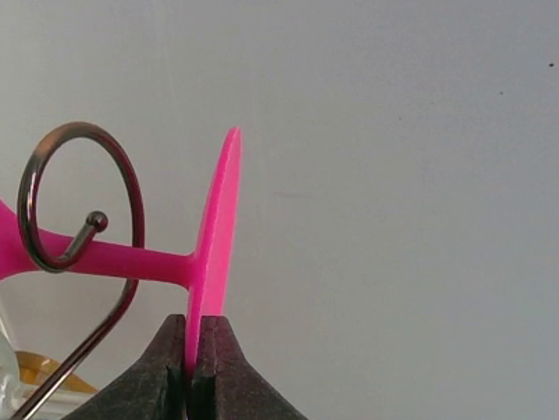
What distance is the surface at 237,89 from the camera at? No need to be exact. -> 41 centimeters
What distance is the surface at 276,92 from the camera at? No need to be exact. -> 41 centimeters
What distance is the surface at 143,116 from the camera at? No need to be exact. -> 44 centimeters
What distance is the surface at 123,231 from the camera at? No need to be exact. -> 49 centimeters
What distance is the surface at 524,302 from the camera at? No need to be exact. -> 43 centimeters
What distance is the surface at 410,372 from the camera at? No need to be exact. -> 49 centimeters
